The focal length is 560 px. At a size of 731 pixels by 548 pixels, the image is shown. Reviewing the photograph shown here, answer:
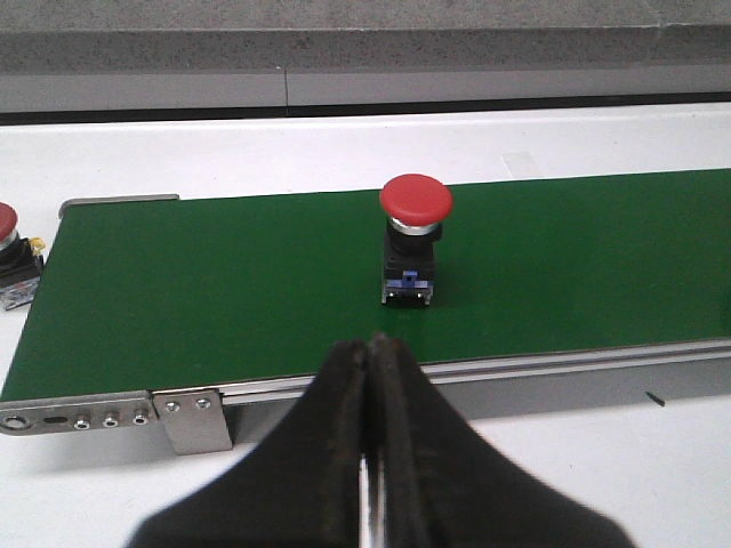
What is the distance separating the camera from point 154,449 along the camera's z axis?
34.0 centimetres

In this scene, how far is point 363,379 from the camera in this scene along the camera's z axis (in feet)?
0.333

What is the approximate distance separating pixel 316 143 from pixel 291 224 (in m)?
0.199

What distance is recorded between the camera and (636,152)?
0.566 meters

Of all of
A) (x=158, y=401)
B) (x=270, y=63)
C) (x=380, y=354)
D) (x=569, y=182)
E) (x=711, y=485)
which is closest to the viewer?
(x=380, y=354)

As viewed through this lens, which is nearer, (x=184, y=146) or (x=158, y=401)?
(x=158, y=401)

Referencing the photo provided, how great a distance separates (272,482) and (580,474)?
0.323 metres

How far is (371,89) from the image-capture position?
58.3 cm

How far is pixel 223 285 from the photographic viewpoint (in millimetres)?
342

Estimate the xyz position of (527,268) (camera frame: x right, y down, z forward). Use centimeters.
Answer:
(10.3, 1.3, 35.9)

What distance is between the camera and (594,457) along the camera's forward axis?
346 millimetres

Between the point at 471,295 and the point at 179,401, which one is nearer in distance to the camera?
the point at 179,401

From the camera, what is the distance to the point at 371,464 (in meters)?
0.102

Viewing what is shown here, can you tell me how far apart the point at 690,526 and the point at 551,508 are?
33.0cm

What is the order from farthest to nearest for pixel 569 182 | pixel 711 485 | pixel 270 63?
pixel 270 63
pixel 569 182
pixel 711 485

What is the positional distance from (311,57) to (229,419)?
34.8cm

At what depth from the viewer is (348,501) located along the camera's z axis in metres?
0.069

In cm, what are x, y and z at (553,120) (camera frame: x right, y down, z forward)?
(19.9, -13.7, 59.9)

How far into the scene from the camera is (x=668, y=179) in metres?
0.426

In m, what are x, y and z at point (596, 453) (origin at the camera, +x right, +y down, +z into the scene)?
(0.142, 0.126, 0.347)

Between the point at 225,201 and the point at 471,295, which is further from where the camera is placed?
the point at 225,201

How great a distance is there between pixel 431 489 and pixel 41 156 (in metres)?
0.565
